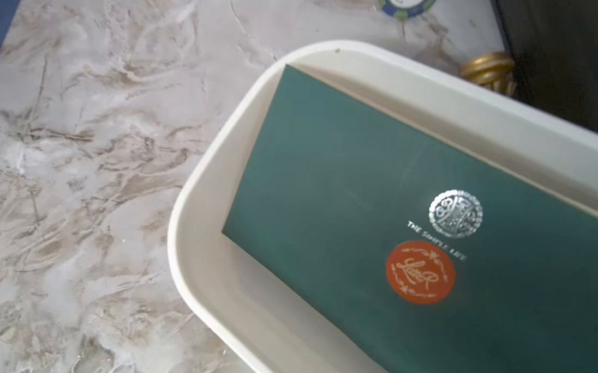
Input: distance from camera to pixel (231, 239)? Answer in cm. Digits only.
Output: 23.9
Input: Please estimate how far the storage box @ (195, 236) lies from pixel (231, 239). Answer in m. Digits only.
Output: 0.034
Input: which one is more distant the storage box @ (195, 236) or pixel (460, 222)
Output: storage box @ (195, 236)
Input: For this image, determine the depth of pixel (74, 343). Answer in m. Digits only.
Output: 0.247
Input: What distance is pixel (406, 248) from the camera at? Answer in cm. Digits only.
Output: 19.2
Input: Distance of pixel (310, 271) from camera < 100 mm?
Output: nope
